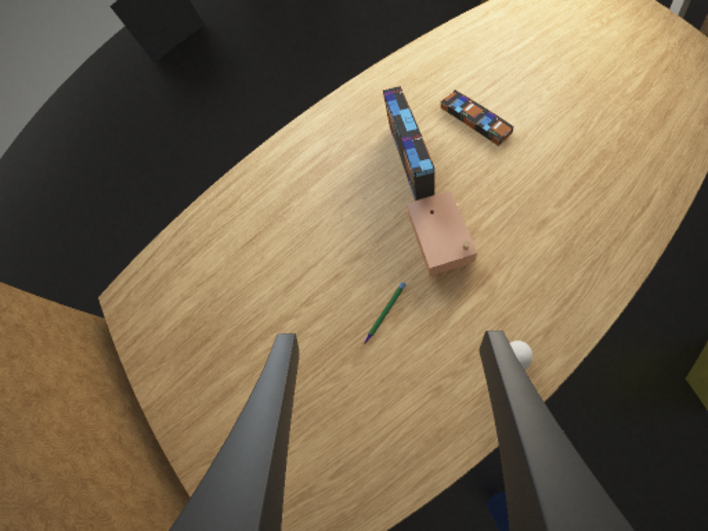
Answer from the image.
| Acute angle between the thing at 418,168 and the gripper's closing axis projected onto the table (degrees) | 78 |
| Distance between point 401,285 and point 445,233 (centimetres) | 9.8 |
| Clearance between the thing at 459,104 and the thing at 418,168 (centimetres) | 7.6 |
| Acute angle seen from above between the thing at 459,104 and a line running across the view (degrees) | 48 |
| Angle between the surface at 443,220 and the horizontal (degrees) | 0 |
